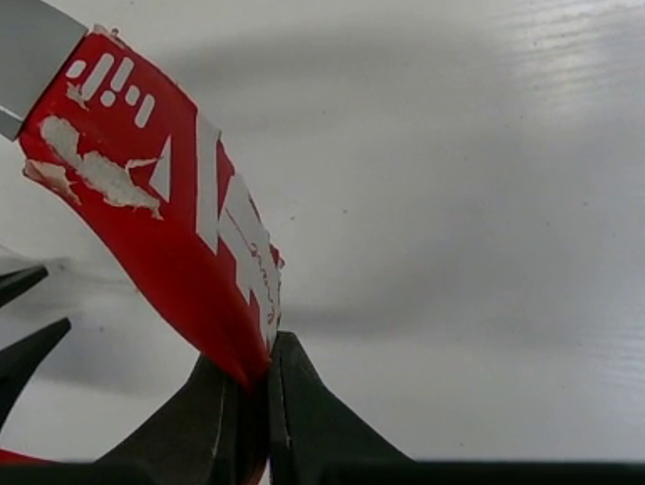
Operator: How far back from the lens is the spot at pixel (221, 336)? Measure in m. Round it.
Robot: The depth is 0.11 m.
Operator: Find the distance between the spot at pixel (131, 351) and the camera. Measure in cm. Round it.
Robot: The spot at pixel (131, 351) sits about 43 cm away.
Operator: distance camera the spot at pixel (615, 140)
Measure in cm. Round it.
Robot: Approximately 29 cm.
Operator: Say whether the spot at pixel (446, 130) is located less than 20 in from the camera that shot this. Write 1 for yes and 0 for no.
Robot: 1
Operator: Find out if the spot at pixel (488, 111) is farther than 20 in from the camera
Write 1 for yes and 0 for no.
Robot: 0
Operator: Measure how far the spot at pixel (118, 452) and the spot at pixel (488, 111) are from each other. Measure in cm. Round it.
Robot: I'd say 26 cm.
